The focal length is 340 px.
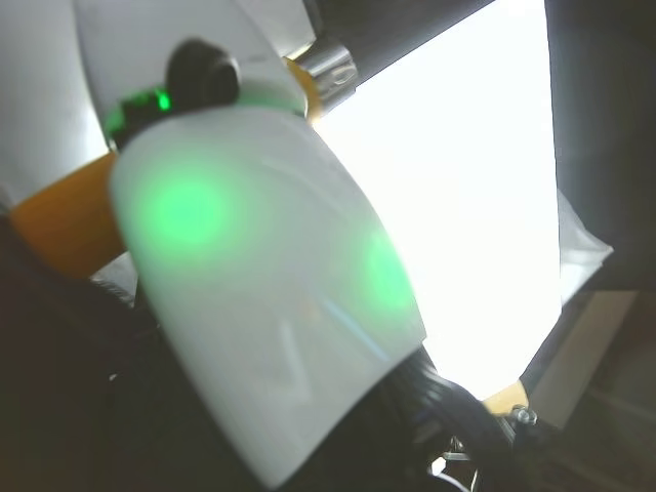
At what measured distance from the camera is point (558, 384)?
1996 mm

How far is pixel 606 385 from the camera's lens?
1.90 m

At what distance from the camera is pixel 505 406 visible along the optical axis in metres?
0.31

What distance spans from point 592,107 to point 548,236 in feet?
0.67

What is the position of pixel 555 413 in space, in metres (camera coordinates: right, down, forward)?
(1.244, 0.801, 1.929)

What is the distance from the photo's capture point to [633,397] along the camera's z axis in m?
1.84

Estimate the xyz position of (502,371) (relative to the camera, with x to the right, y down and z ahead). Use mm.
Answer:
(307, 182, 639)

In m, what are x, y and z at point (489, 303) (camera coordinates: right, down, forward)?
(0.236, 0.044, 0.541)

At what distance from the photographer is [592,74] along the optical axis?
457 millimetres

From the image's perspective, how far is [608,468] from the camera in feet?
5.66

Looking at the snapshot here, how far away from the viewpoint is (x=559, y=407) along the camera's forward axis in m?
1.94

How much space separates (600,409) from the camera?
186.0 centimetres

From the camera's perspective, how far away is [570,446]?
182.9 centimetres
